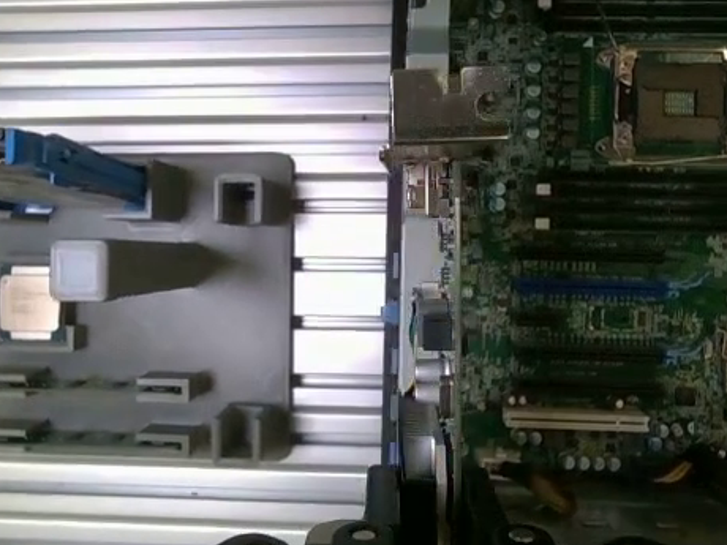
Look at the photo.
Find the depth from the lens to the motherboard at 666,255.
Estimated at 37.7 cm.

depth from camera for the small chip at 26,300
It's 41.5 cm away.

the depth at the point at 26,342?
Estimated at 41.8 cm.

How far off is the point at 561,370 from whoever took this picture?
Looks like 38.5 cm.

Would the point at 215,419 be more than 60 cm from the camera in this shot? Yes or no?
no

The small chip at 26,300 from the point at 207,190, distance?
~14.0 cm

